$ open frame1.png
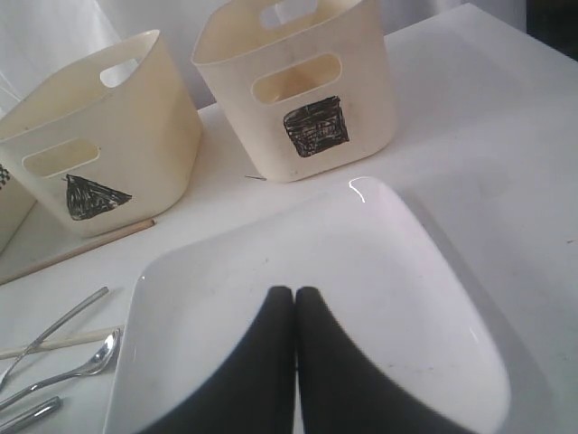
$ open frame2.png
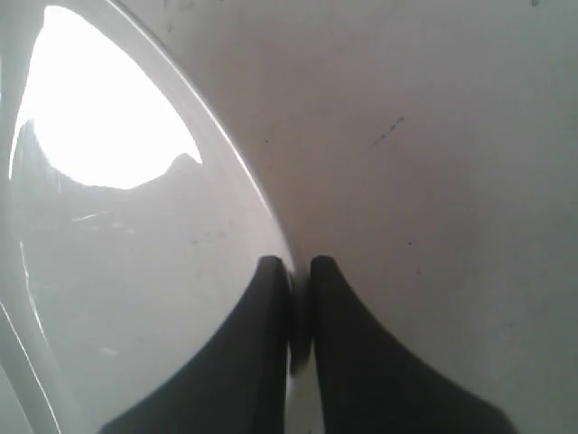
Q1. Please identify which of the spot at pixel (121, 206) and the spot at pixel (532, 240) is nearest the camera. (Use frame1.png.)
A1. the spot at pixel (532, 240)

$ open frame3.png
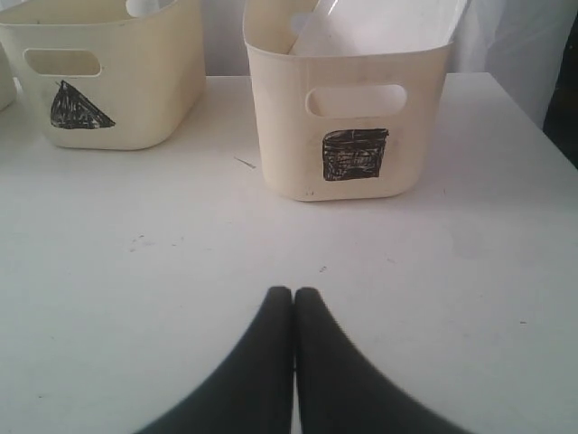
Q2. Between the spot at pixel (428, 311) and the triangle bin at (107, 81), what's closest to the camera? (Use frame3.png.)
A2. the spot at pixel (428, 311)

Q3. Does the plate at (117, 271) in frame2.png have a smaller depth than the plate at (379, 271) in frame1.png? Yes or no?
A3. yes

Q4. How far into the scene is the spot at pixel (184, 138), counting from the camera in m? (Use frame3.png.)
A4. 0.574 metres

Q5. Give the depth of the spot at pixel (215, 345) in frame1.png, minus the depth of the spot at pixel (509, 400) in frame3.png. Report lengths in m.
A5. 0.060 metres

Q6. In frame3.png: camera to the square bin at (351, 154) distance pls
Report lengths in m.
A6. 0.406 metres

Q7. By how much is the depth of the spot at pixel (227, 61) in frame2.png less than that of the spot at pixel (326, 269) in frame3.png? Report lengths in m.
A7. 0.148 metres

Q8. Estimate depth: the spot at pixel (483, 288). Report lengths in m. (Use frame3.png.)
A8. 0.352 metres

